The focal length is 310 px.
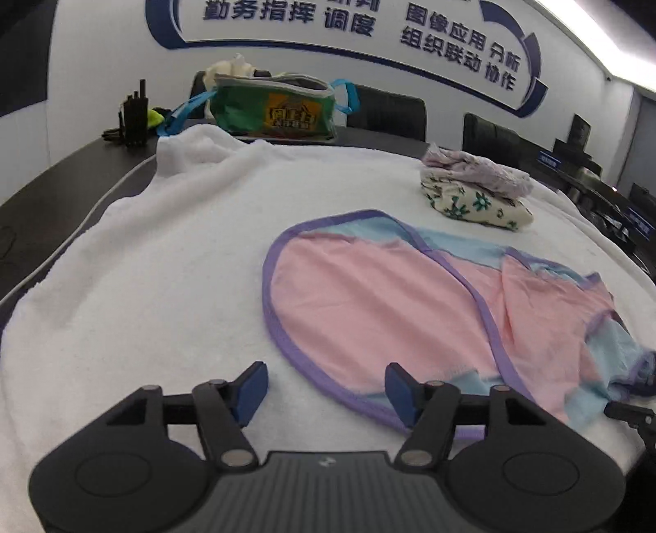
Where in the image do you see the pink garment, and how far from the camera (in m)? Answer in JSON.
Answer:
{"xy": [390, 312], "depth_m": 0.221}

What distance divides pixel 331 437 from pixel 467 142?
188.0 cm

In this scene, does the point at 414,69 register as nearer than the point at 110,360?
No

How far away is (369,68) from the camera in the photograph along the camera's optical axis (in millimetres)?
2038

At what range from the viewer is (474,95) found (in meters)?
2.28

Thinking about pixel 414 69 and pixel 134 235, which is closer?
pixel 134 235

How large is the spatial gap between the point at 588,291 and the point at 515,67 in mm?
3359

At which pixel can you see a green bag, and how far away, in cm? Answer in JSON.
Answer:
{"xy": [271, 109], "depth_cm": 57.4}

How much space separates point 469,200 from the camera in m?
0.38

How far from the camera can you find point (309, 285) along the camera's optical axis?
231 mm

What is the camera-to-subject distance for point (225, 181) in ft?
1.14

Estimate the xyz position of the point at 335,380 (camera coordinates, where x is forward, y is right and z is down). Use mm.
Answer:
(167, 5, 47)

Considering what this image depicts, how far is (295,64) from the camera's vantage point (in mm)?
1931

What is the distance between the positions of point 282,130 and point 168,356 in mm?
611

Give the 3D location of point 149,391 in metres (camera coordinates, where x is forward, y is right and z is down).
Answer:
(0.083, -0.057, 0.031)

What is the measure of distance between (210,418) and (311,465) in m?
0.03

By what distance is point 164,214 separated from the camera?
26.8cm

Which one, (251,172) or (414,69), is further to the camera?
(414,69)

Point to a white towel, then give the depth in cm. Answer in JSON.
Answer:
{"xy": [164, 267], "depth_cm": 21.9}

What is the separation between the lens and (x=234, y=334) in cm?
18.2
